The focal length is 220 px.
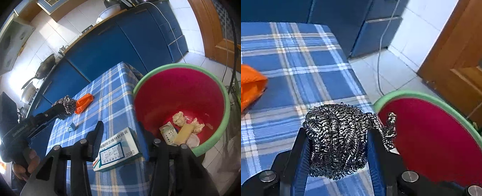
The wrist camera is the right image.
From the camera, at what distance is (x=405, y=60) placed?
1.503 meters

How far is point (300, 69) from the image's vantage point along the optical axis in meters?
0.296

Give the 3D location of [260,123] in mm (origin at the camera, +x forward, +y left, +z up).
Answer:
(218, 108, -30)

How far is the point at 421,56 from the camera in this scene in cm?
141.1

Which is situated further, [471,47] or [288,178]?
[471,47]

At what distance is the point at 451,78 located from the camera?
4.152ft

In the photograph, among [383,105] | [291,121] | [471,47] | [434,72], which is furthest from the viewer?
[434,72]

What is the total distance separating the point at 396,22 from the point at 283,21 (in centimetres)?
85.0

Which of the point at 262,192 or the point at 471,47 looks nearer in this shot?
the point at 262,192

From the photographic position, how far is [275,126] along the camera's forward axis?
8.83 inches

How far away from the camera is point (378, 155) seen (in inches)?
3.73

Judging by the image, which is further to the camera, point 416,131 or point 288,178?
point 416,131

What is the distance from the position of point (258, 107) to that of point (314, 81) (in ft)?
0.285

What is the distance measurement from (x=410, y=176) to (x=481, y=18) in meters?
1.210

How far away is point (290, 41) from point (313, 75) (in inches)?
3.22

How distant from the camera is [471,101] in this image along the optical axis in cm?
123.4

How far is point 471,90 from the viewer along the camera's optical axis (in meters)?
1.211

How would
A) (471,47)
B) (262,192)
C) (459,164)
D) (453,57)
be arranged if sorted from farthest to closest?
1. (453,57)
2. (471,47)
3. (459,164)
4. (262,192)

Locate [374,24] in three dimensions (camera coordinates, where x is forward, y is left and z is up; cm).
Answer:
(117.9, -7.8, 40.8)

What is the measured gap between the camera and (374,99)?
1.155 m

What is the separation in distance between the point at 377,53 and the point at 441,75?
45.6 centimetres

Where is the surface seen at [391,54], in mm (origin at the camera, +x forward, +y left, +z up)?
(1515, -217, 300)

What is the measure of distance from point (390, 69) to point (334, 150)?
132.2 cm
